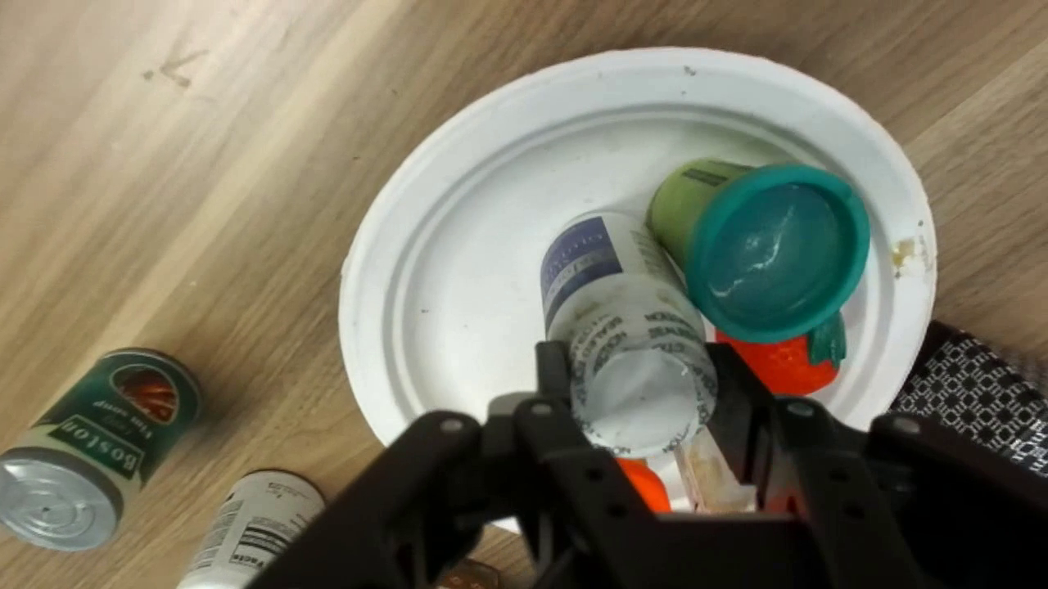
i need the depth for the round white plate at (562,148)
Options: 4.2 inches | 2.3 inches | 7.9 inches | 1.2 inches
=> 7.9 inches
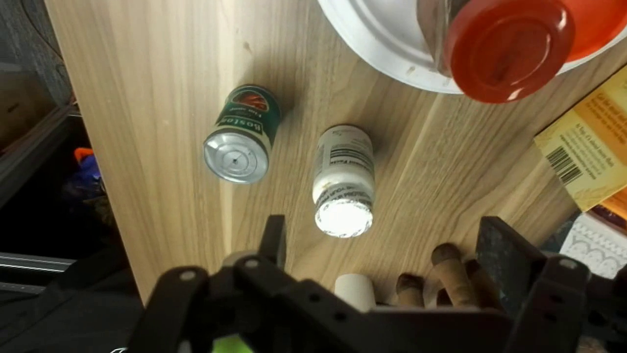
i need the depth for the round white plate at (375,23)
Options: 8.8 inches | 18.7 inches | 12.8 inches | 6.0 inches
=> 8.8 inches
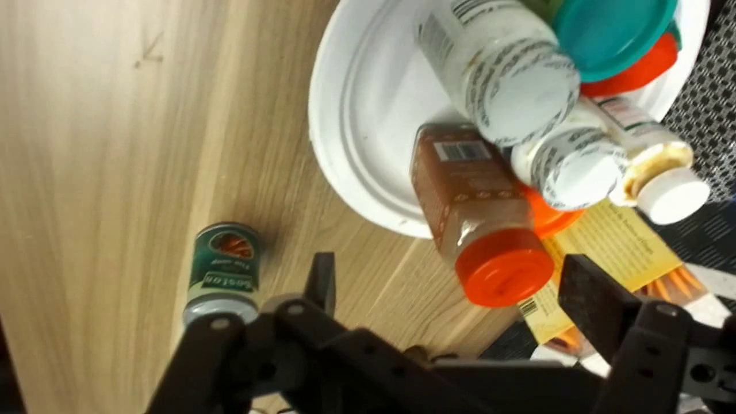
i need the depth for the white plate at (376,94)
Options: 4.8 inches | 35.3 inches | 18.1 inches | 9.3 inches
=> 9.3 inches
